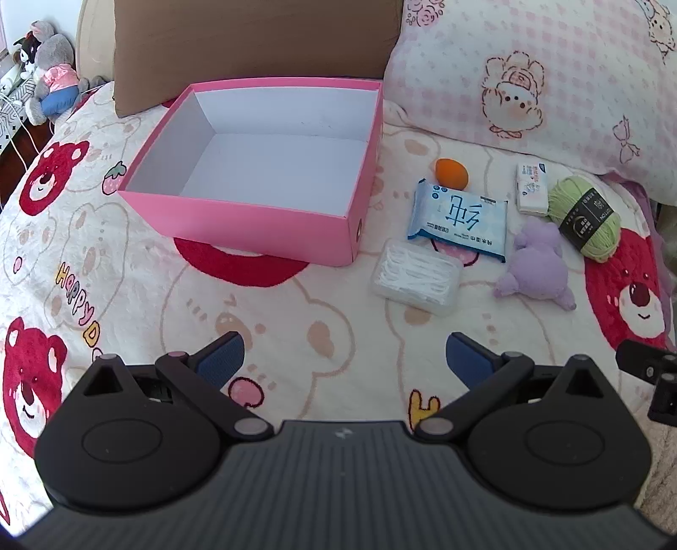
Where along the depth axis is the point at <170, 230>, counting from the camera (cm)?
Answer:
37.5 cm
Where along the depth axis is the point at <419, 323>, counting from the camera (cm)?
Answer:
32.5 cm
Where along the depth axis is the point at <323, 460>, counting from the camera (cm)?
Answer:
5.2 cm
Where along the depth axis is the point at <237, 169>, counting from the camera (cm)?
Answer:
43.8 cm
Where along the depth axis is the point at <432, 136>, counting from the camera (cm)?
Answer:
43.2 cm
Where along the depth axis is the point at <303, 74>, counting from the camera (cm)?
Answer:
49.4 cm
